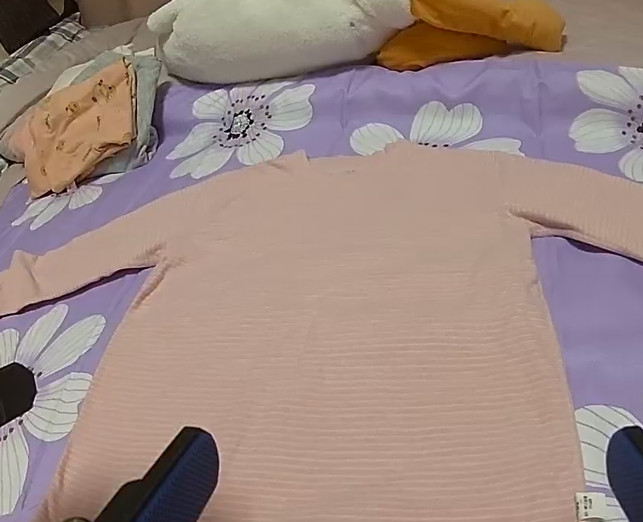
> Depth to the surface at 246,457, please. Reply in plain English.
The depth is 30.1 centimetres.
> How far does the surface at 431,138 lie from the point of view of this shot? Reply in plain English.
56.5 centimetres, roughly.
> Tell me the distance between the surface at 52,320 and the surface at 225,290. Reply in plain English.
About 25.3 centimetres, straight-line.
> Depth of the surface at 52,320 from the viewer? Reply in plain English.
Depth: 49.1 centimetres.
> How far back from the lens is the surface at 232,195? Reply in plain English.
The surface at 232,195 sits about 56.6 centimetres away.
> Estimate the real-world distance between the surface at 308,421 and the surface at 191,205. Reply in plain English.
roughly 35.9 centimetres
> Less than 78 centimetres from the camera: is that where the surface at 191,205 is? True or false?
true
